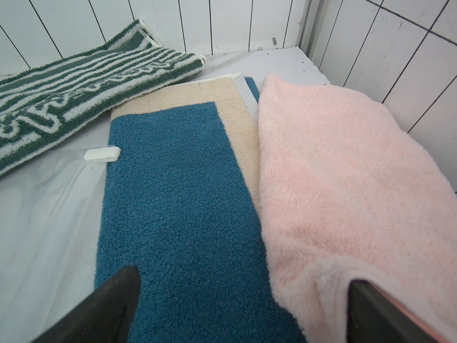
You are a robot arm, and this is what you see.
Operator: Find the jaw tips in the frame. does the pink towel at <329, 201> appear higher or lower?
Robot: higher
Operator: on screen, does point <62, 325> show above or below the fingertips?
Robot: below
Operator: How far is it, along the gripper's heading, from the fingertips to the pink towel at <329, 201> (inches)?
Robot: 2.6 inches
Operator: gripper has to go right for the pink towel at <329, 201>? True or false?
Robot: true
